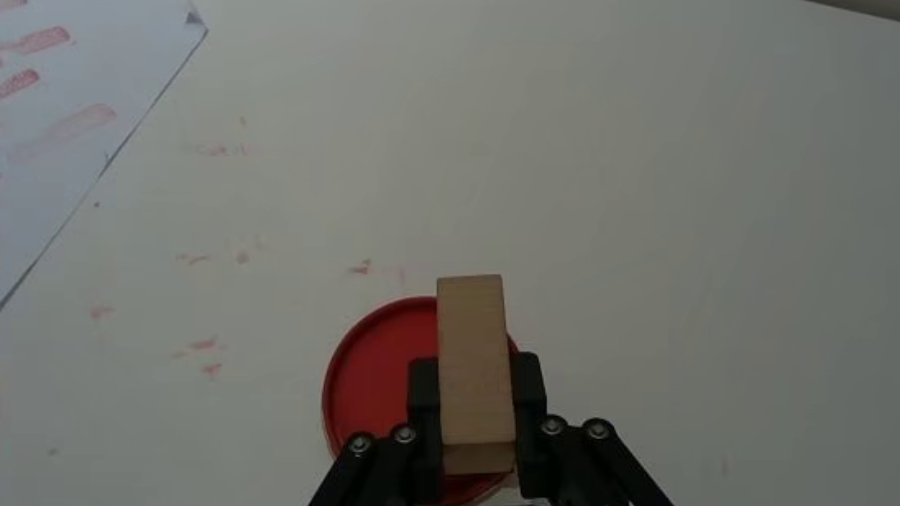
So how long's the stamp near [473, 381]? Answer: 1.9 inches
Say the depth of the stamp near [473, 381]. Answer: 6.3 inches
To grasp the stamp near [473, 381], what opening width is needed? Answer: 0.7 inches
